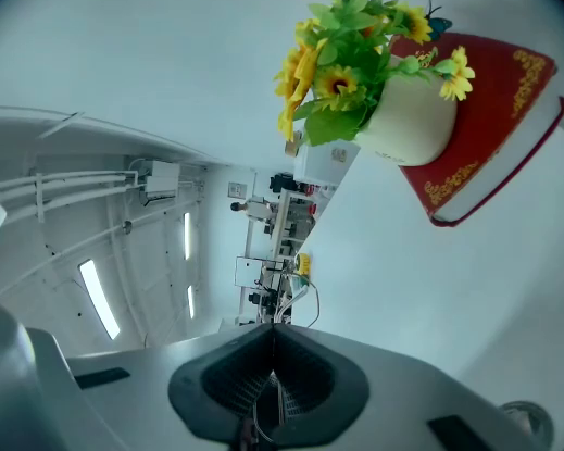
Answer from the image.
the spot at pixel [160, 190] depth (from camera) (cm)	252
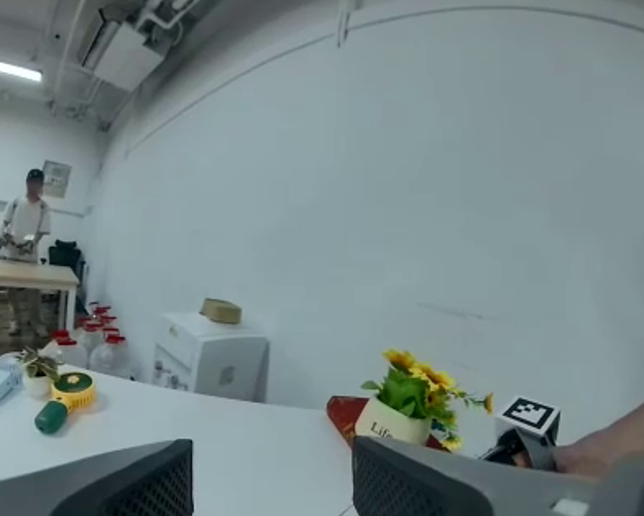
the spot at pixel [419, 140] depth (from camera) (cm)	73
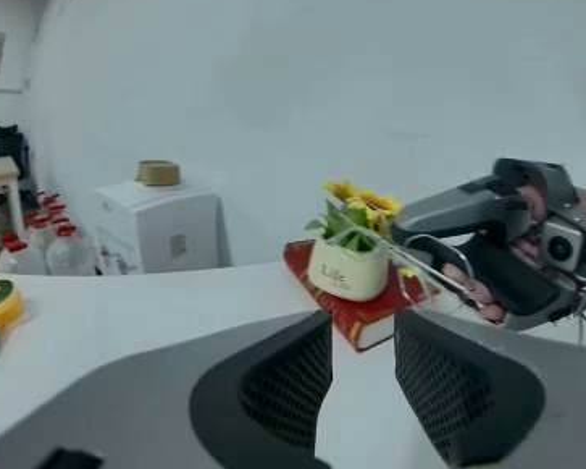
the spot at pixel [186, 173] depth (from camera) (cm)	90
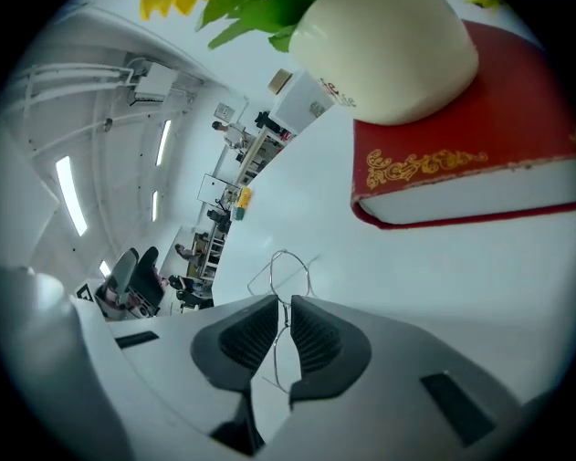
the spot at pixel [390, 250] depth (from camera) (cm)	9
